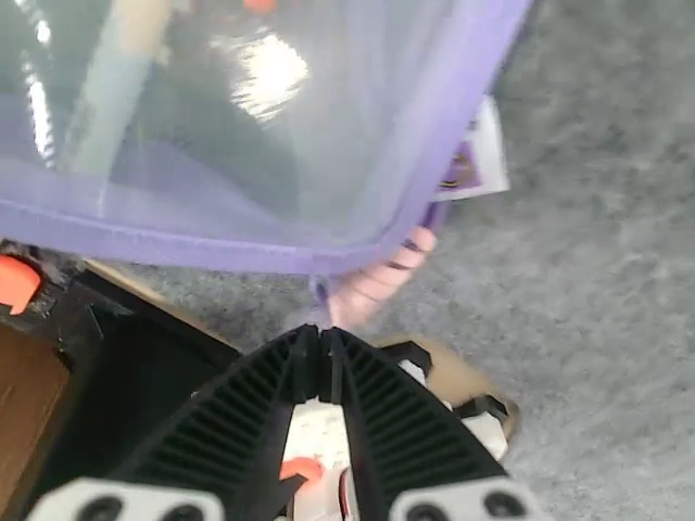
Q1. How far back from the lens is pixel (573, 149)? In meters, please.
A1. 0.150 m

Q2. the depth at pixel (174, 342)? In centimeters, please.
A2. 18.2 cm

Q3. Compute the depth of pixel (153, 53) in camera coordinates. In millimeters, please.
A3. 129 mm

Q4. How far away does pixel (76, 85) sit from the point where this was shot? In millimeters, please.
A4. 132 mm

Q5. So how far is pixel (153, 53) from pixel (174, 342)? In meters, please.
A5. 0.101 m

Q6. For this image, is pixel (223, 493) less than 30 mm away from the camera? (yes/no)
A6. no

